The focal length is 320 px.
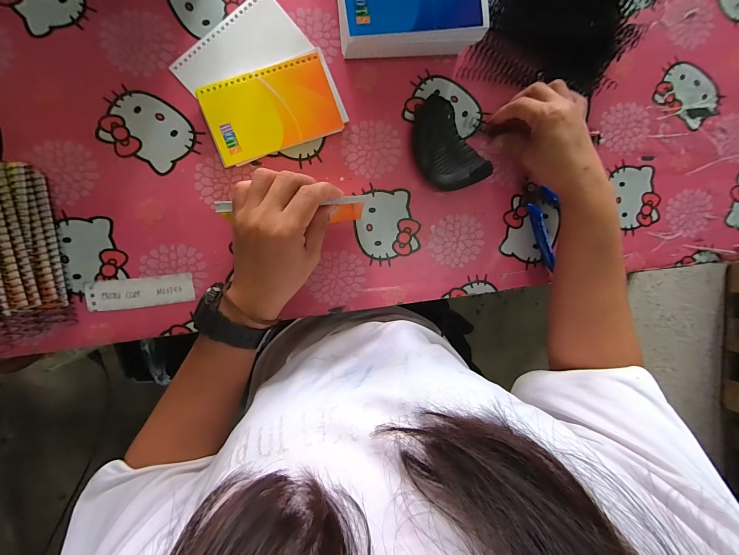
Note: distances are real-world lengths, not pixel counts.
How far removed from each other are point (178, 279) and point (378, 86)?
0.307 metres

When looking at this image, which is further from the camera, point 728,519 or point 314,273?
point 314,273

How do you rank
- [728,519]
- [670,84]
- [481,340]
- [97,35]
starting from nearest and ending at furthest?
[728,519] < [97,35] < [670,84] < [481,340]

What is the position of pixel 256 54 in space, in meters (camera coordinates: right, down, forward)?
(-0.119, -0.234, 0.334)

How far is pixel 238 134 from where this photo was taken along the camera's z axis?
330 mm

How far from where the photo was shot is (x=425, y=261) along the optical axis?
1.249 ft

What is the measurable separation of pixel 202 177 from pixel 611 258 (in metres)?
0.424

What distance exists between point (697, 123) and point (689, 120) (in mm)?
12

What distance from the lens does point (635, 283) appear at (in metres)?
1.395

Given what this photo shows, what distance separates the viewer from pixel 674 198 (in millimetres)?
414

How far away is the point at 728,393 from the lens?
1.428 m

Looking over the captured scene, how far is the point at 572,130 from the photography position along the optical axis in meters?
0.301

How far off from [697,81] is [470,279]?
1.258 feet

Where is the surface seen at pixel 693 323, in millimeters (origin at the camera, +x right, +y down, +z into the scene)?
(1449, 207, 1422)

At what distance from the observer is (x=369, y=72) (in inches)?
13.96

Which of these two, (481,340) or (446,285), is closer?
(446,285)

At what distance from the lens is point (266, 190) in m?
0.249

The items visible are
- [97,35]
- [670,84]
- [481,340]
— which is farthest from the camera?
[481,340]

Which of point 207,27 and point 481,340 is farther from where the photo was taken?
point 481,340

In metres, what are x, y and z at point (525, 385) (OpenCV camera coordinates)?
(0.168, 0.116, 0.342)

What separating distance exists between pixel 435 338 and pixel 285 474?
0.807ft

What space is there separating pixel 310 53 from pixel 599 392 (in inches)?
17.07

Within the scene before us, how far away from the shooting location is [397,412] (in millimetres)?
223
